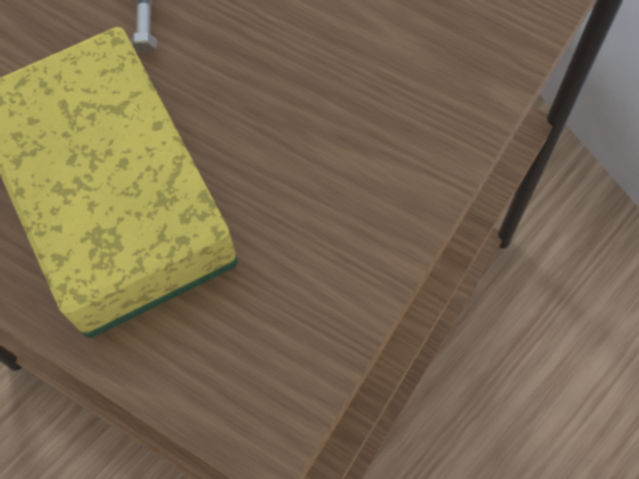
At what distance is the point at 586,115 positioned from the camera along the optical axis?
795 millimetres

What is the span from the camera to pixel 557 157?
2.700 feet

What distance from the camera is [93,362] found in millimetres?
338

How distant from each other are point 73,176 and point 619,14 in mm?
481

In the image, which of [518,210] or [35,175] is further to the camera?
[518,210]

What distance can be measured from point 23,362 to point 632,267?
1.652ft

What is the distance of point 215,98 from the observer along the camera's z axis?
14.78 inches

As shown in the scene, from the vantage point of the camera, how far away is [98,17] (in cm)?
39.0

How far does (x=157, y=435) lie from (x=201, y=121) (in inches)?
8.86

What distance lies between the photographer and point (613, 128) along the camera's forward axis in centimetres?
76.9

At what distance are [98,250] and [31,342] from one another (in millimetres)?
51

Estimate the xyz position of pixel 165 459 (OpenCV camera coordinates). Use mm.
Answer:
(-118, 168, 720)

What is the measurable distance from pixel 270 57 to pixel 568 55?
45.1 centimetres

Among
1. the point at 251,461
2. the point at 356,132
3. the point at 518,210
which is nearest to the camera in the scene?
the point at 251,461

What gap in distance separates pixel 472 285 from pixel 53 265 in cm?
49.8

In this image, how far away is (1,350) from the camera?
718 mm

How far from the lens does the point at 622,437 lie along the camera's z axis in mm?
735

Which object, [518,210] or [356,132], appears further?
[518,210]

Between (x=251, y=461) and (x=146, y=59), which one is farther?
(x=146, y=59)

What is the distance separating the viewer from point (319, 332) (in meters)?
0.34

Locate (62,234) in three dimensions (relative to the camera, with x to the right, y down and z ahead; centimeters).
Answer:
(-8.7, -0.2, 31.9)

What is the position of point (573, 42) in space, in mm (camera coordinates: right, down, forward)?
(202, -157, 749)

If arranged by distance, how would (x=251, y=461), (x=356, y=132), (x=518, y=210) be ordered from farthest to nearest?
(x=518, y=210)
(x=356, y=132)
(x=251, y=461)
